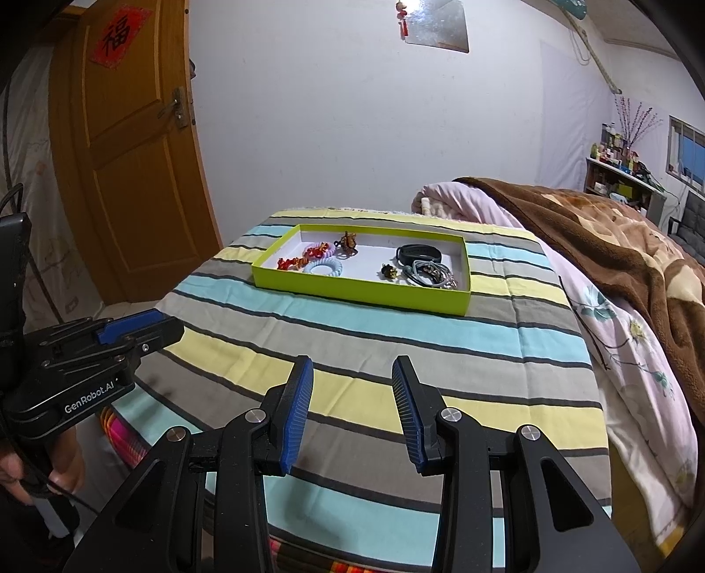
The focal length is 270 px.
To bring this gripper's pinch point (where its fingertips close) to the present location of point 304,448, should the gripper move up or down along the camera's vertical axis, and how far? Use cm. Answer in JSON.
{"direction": "down", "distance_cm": 8.1}

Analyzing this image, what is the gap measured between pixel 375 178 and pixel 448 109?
60.7 centimetres

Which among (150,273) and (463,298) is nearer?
(463,298)

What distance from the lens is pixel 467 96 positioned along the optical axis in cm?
112.8

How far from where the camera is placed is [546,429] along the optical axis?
0.167m

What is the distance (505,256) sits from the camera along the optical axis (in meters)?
0.393

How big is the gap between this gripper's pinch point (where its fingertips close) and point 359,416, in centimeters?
10.0

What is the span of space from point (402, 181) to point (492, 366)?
1.382 meters

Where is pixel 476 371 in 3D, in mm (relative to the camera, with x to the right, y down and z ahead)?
(120, 72, 232)

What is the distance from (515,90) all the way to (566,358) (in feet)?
5.933

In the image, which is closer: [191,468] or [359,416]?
[191,468]

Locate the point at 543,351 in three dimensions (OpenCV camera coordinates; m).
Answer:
(0.209, 0.060, 0.236)

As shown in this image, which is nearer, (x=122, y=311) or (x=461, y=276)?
(x=461, y=276)

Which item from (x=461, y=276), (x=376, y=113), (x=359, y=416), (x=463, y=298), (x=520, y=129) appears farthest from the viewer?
(x=520, y=129)

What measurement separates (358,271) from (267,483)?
291 mm

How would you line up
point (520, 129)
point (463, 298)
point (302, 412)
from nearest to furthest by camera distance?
1. point (302, 412)
2. point (463, 298)
3. point (520, 129)

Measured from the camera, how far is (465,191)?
0.700m

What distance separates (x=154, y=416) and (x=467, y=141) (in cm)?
174.2

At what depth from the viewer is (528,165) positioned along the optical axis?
55.87 inches

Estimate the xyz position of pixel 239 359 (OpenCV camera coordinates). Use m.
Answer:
(-0.117, 0.066, 0.263)

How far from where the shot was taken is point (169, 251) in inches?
43.35

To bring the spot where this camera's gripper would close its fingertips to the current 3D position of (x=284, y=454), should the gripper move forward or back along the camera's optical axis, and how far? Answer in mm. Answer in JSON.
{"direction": "back", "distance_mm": 62}

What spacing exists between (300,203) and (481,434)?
4.838 ft

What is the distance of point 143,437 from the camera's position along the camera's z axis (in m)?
0.175

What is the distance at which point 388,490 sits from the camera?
153 mm

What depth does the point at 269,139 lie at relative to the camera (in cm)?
116.9

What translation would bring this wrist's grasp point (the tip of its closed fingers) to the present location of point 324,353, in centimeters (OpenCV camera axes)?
(-2.7, 2.1, 13.8)
